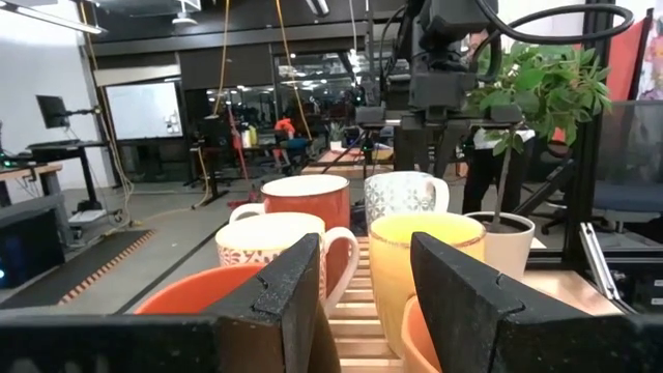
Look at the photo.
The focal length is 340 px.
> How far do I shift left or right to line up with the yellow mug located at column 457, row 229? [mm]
right: 88 mm
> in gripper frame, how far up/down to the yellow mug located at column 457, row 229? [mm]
down: 67 mm
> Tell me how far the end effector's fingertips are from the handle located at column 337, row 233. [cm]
approx. 17.9 cm
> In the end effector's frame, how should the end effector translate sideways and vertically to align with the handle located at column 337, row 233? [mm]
left: 9 mm, down: 78 mm
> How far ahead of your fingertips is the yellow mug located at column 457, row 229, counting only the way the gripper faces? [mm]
approx. 146 mm
